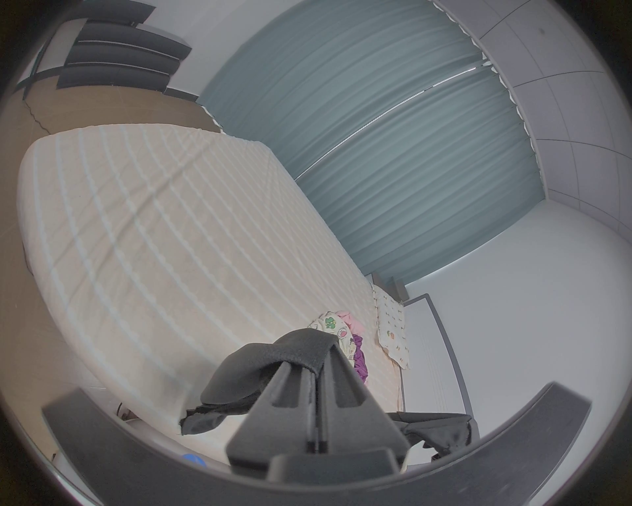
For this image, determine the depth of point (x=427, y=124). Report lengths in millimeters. Around 1133 millimeters
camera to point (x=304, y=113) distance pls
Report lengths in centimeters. Around 133.6 centimeters
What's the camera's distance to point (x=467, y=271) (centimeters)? Around 138.1 centimeters
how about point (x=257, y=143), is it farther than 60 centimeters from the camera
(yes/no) Yes
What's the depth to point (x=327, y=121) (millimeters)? Around 1333 millimeters
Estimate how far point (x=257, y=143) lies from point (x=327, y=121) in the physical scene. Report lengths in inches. Around 27.6 inches
